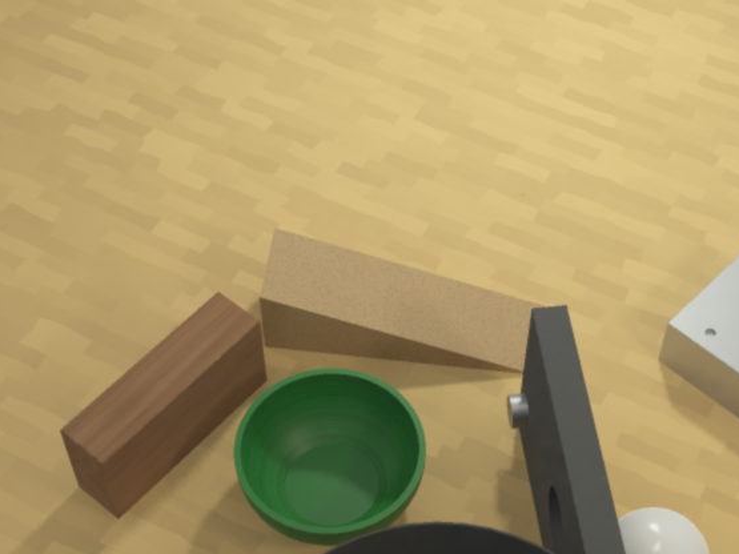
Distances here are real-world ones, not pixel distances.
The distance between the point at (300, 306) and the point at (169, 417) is 121 millimetres.
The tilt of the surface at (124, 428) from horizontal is 0°.
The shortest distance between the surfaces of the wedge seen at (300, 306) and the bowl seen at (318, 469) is 45 millimetres.
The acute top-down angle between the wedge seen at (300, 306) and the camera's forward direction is 82°.
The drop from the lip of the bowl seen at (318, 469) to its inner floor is 46 millimetres.
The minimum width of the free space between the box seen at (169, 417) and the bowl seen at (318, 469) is 29 millimetres.
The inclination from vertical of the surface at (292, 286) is 73°.
